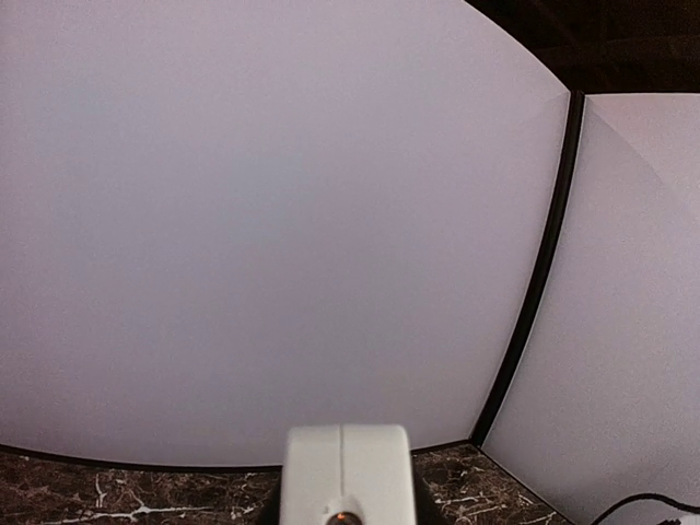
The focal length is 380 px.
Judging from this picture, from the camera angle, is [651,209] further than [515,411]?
No

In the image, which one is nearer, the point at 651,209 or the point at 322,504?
the point at 322,504

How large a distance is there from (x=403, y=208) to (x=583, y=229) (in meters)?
0.480

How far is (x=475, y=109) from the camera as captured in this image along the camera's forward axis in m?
0.649

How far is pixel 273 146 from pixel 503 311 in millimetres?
635

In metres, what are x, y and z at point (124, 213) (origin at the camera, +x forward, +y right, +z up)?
(0.438, -0.287, 0.066)

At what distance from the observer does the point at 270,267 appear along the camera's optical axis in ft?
1.799

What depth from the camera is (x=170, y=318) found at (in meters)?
0.497

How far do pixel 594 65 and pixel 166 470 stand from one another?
3.277 m

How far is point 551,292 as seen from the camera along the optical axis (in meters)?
0.809

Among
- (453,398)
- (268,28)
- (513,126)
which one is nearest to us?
(268,28)

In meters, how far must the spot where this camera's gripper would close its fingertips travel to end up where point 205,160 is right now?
0.464

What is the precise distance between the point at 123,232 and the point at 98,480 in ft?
1.250

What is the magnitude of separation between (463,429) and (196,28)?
1010mm

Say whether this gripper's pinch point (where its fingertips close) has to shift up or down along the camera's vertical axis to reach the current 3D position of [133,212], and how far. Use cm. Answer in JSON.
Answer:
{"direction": "up", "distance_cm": 12.2}

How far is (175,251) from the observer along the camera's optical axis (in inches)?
18.94

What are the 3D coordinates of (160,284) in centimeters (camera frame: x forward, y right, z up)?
(48.1, -25.1, -2.9)

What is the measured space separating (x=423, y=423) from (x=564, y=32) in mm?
2951

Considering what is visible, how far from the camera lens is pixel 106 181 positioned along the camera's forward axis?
1.370ft

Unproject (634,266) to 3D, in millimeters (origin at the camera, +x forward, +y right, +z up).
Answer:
(623, 620, -5)

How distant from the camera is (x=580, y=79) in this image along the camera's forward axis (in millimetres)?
2368

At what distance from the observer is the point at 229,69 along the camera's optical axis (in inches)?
17.76

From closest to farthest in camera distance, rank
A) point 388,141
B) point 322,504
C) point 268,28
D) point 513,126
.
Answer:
point 322,504 → point 268,28 → point 388,141 → point 513,126

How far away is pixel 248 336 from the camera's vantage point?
55.6 cm

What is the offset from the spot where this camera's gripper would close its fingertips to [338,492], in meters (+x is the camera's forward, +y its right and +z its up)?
(-0.034, -0.003, 0.013)

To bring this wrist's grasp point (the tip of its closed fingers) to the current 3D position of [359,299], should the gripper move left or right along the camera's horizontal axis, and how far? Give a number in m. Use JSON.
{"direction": "right", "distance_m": 0.028}

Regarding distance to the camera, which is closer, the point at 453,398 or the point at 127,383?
the point at 127,383
